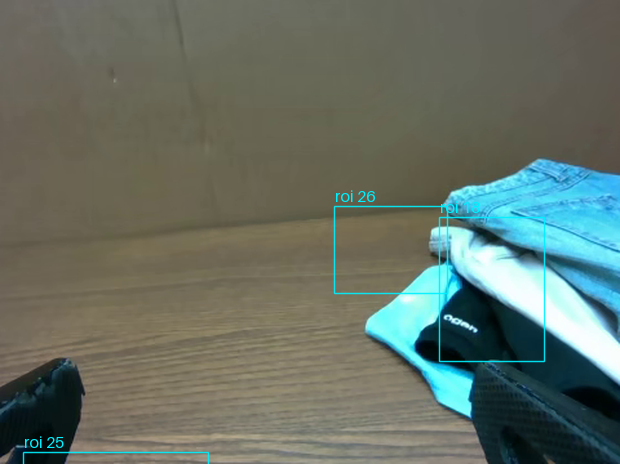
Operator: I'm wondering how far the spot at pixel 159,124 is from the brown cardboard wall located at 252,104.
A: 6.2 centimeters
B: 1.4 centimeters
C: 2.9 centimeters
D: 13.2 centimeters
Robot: D
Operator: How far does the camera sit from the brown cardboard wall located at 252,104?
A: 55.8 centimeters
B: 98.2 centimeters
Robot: A
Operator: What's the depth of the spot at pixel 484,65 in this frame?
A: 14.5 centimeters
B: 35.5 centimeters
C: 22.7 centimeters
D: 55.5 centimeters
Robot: D
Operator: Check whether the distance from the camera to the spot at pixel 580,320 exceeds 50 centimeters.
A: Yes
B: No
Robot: B
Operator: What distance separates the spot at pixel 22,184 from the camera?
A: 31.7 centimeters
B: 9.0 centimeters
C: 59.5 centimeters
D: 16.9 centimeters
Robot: C
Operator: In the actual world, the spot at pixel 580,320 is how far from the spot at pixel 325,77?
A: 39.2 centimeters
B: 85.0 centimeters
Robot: A
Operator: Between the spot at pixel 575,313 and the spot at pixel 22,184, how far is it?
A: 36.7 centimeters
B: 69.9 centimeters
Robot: B
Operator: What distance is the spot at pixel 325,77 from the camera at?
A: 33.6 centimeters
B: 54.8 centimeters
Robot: B
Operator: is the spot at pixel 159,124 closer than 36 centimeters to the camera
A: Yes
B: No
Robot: B
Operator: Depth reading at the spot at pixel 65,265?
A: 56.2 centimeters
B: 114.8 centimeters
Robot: A
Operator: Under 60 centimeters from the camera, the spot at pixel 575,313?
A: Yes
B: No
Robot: A
